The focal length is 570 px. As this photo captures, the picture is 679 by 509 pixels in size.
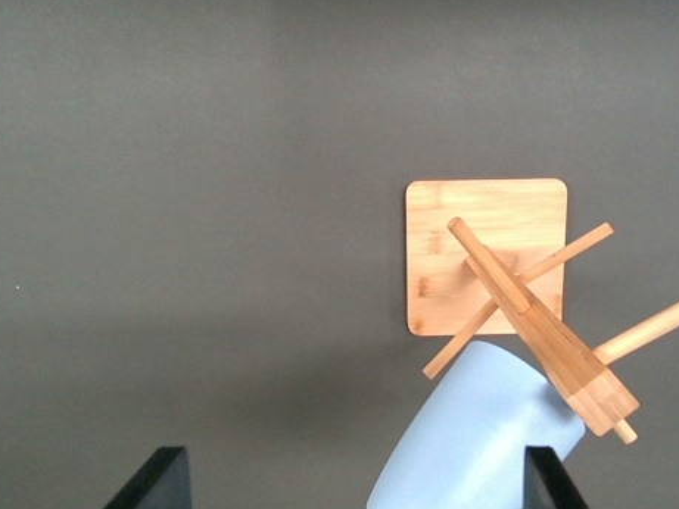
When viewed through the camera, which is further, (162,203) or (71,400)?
(71,400)

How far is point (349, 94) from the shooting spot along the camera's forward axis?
0.561 metres

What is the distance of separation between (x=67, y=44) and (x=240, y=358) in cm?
35.4

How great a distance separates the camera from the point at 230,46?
562mm

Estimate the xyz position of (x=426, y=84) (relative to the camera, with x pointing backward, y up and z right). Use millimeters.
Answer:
(-554, 166, 85)

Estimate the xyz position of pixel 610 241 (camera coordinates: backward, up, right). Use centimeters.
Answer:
(-56.8, 1.3, 28.0)

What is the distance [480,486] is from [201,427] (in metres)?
0.434

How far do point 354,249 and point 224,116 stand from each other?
0.183 meters

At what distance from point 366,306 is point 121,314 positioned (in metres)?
0.258

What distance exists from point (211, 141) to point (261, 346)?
21.7 cm

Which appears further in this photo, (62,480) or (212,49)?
(62,480)

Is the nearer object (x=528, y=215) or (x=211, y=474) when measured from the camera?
(x=528, y=215)

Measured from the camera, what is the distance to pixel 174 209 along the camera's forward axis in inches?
23.34

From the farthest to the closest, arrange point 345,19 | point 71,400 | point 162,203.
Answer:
point 71,400 → point 162,203 → point 345,19

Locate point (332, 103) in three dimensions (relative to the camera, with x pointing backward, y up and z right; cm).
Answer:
(-56.4, 14.8, -0.6)

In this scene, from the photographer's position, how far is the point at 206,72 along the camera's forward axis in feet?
1.861

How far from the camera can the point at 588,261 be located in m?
0.573

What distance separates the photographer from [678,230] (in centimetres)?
56.1

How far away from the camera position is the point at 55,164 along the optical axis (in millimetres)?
594

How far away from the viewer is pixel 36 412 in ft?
2.106

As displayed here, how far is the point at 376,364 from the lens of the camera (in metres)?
0.606

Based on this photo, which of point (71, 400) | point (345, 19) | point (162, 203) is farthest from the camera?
point (71, 400)

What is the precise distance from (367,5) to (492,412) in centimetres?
42.0
